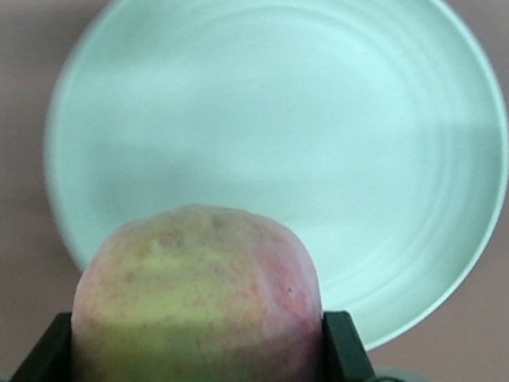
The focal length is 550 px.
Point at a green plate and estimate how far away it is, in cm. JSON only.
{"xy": [283, 79], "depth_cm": 27.5}
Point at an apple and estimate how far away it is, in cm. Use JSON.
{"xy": [198, 313], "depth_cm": 12.6}
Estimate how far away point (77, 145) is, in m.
0.279
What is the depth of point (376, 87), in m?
0.274
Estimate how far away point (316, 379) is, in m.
0.136
